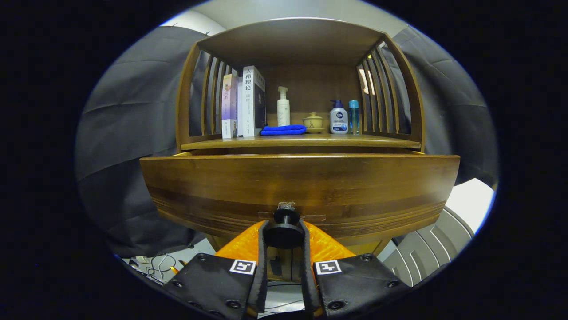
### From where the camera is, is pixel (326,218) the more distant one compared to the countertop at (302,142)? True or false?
false

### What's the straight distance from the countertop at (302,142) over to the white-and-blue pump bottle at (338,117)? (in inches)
11.4 inches

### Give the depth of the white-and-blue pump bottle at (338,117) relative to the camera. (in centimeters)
44.6 centimeters

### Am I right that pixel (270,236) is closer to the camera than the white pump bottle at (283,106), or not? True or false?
true

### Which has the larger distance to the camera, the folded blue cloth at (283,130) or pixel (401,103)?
the folded blue cloth at (283,130)

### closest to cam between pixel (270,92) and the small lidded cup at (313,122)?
the small lidded cup at (313,122)

